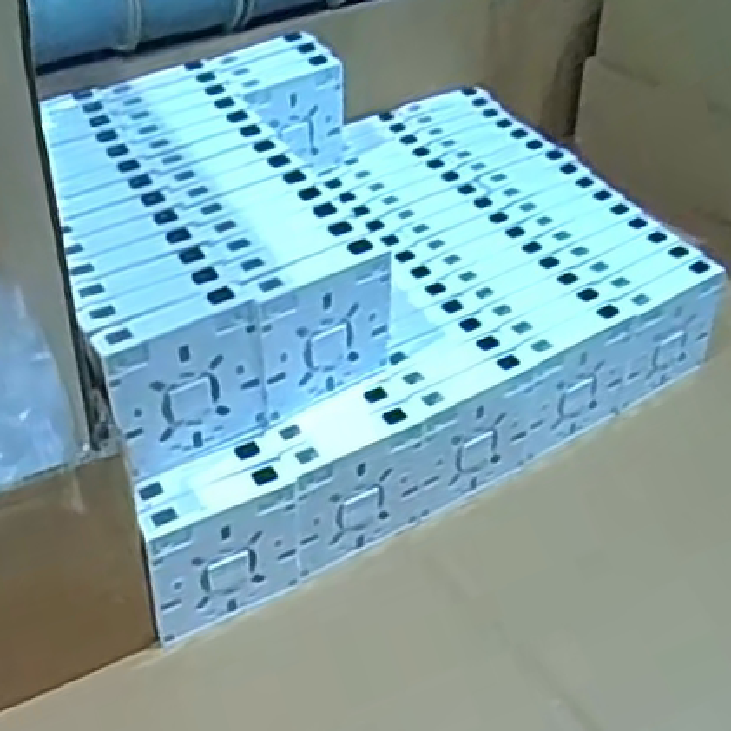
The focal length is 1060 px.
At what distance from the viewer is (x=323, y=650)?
58.9 centimetres

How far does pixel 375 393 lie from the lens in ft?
2.049

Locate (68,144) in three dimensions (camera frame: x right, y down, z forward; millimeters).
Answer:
(-190, -141, 668)

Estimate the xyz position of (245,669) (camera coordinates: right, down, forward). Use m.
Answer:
(-0.065, 0.164, 0.579)

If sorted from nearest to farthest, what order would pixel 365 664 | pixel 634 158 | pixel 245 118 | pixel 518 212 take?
pixel 365 664, pixel 245 118, pixel 518 212, pixel 634 158

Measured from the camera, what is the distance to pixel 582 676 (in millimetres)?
659

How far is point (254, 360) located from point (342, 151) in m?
0.314

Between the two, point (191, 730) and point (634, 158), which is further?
point (634, 158)

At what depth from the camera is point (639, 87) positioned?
3.110ft

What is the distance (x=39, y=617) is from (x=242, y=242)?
0.229 metres

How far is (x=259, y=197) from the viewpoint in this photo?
0.627m

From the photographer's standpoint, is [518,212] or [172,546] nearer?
[172,546]

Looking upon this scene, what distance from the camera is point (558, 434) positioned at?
71.1cm

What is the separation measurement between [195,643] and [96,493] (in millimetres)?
124

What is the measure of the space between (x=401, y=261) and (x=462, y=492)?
168 mm

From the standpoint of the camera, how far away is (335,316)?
0.590 metres

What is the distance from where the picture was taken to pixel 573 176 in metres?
0.820

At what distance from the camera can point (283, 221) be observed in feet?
1.991

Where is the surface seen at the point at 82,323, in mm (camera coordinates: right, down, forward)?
(-144, -21, 534)

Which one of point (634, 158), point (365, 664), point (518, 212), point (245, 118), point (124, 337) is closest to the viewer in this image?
point (124, 337)

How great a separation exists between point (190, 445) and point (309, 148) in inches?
11.98

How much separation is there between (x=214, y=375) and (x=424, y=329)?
0.547ft

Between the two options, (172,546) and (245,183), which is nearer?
(172,546)
